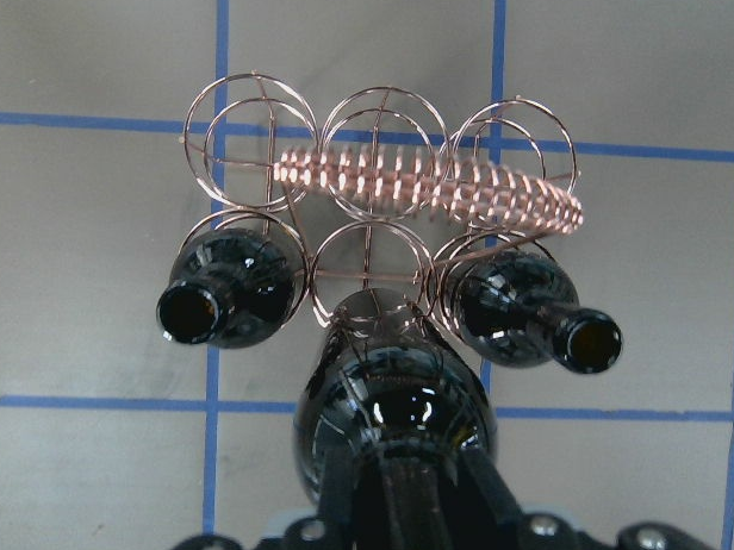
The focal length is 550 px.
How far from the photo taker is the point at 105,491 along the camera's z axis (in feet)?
1.551

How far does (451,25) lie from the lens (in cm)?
46.7

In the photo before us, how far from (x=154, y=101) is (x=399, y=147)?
0.208 meters

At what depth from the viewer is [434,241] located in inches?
18.63

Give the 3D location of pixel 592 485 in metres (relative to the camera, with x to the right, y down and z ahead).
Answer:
(0.205, 0.191, 0.497)

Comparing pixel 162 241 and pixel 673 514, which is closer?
pixel 162 241

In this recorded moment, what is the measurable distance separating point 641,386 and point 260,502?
35.5 cm

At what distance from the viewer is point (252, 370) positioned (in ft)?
1.556

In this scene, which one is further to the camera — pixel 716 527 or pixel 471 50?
pixel 716 527

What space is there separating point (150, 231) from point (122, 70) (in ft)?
0.441

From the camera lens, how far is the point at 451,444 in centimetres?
16.7

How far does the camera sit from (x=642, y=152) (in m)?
0.482

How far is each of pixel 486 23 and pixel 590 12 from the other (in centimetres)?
9.2

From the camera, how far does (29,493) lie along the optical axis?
46.9 cm

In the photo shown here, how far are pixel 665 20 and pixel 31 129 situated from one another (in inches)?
21.56

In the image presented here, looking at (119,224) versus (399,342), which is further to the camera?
(119,224)

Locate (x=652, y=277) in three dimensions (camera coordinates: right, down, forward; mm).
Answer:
(255, 3, 489)

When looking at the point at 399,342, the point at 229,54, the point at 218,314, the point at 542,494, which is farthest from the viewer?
the point at 542,494

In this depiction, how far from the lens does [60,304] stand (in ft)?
1.517

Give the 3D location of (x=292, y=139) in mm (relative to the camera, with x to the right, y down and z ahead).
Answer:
(-63, -114, 465)

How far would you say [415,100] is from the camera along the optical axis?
1.536 ft

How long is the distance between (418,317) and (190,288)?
10.5 cm

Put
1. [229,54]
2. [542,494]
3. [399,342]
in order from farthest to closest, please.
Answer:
[542,494] > [229,54] > [399,342]
